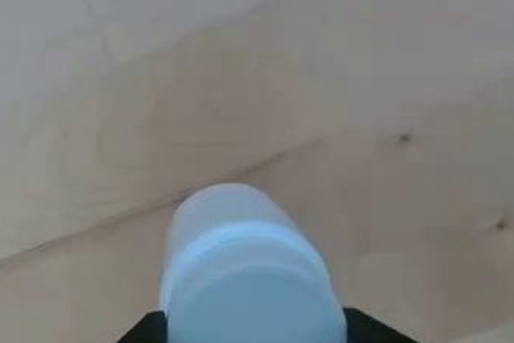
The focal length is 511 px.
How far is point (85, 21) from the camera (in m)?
0.181
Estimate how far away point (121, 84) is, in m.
0.186
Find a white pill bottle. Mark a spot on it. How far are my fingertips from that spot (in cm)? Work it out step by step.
Where the fingertips would meet: pixel (247, 327), depth ≈ 11.0 cm
White pill bottle: pixel (247, 304), depth ≈ 9.5 cm
Ahead = object depth - fingertip depth = 9.5 - 11.0 = -1.5 cm
Right of the fingertips ≈ -0.1 cm
Down from the fingertips ≈ -0.7 cm
Total distance = √(ahead² + right² + down²) = √((-1.5)² + (-0.1)² + (-0.7)²) = 1.7 cm
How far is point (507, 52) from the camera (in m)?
0.184
